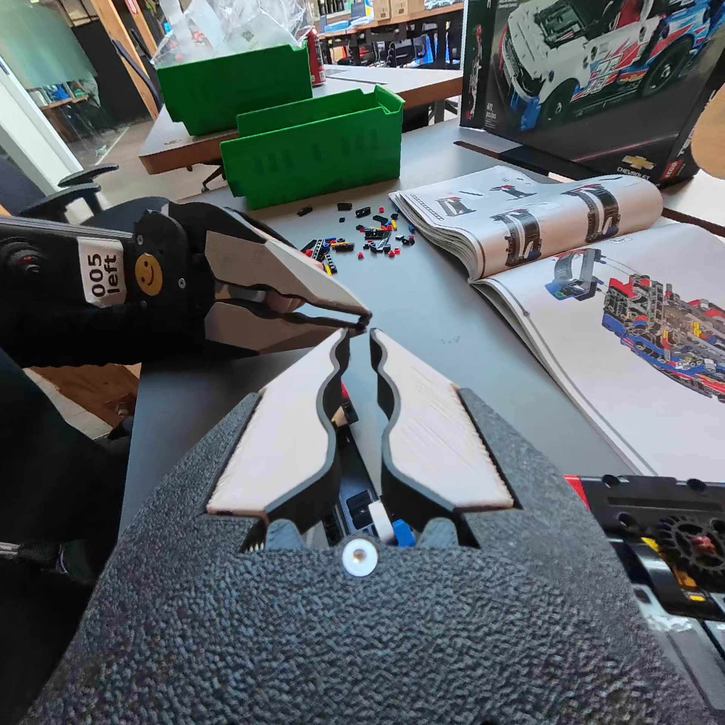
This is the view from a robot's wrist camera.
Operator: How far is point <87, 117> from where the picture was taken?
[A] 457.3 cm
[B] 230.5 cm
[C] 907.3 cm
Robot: [A] 457.3 cm
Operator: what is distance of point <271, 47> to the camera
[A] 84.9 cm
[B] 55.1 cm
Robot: [B] 55.1 cm
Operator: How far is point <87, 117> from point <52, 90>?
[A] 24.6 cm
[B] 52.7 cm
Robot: [B] 52.7 cm
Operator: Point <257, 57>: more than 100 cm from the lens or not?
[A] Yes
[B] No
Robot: [B] No
